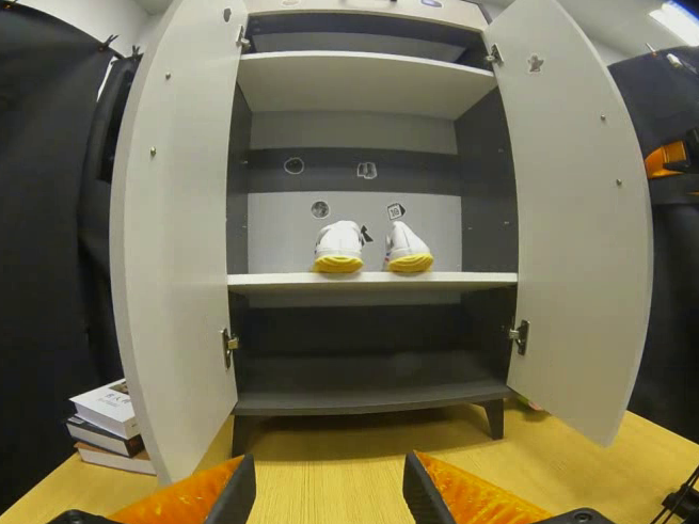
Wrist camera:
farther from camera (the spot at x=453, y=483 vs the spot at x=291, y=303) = The spot at x=291, y=303.
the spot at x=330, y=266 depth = 43.6 cm.
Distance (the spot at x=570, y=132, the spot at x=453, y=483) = 47.8 cm.
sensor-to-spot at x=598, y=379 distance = 30.8 cm.
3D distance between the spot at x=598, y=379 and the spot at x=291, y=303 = 54.9 cm.
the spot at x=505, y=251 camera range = 54.9 cm.
